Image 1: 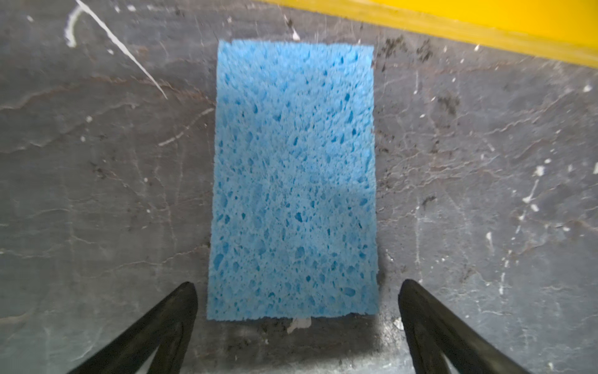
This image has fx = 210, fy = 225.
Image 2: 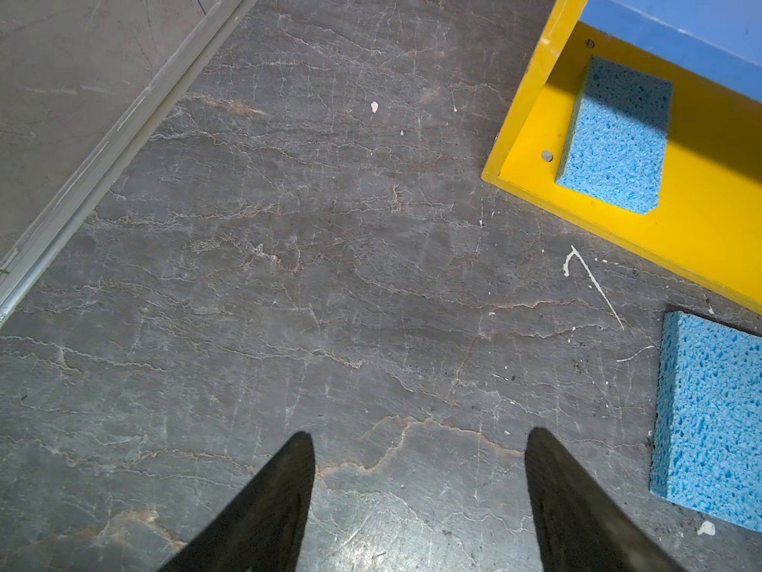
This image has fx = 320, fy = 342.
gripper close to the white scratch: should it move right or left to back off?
left

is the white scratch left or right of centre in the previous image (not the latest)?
left

